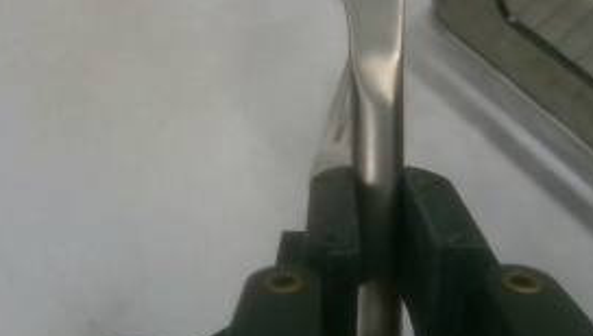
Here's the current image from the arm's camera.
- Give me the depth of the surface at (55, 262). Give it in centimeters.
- 19.7cm.
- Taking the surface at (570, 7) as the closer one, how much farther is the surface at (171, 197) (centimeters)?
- 6.8cm.
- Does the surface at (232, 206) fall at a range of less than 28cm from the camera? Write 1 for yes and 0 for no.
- 1
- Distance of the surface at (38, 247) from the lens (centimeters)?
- 20.1cm.
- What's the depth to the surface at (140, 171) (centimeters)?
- 20.3cm.
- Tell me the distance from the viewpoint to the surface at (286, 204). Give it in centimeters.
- 18.4cm.
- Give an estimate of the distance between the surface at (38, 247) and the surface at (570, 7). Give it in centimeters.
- 21.1cm.
